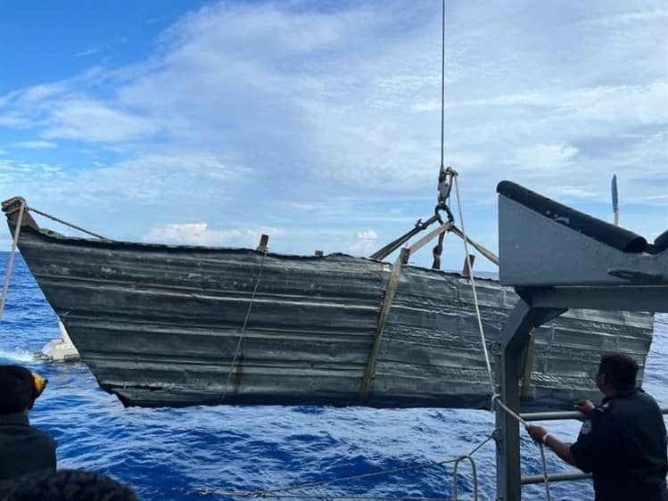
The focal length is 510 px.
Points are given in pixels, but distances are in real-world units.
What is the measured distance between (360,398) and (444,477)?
5.13 meters

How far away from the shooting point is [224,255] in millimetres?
6200

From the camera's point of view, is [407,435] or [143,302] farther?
[407,435]

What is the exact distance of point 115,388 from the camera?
5.84 m

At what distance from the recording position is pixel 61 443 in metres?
11.9

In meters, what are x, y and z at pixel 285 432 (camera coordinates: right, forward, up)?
(-1.21, 12.93, -4.60)

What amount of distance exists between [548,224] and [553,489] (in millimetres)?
8317

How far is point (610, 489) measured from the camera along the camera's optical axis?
3.55 meters

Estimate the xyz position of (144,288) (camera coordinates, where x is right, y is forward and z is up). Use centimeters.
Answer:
(-220, 595, -44)

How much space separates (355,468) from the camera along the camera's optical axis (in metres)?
10.5

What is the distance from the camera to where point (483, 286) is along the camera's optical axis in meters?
7.12

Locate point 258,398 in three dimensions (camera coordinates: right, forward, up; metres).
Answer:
(-0.92, 6.24, -1.81)

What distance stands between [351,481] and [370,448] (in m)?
2.21

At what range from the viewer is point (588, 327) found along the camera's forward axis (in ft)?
24.6

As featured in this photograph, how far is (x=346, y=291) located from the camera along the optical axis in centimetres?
648

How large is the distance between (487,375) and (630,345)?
7.96ft

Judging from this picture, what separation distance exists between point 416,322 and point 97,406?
12440 millimetres

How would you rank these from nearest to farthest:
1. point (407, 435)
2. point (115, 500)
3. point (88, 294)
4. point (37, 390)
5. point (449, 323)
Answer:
1. point (115, 500)
2. point (37, 390)
3. point (88, 294)
4. point (449, 323)
5. point (407, 435)

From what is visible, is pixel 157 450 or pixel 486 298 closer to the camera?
pixel 486 298

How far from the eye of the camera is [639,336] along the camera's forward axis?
7.71 m

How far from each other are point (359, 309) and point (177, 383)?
2369 millimetres

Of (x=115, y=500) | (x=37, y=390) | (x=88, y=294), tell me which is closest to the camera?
(x=115, y=500)
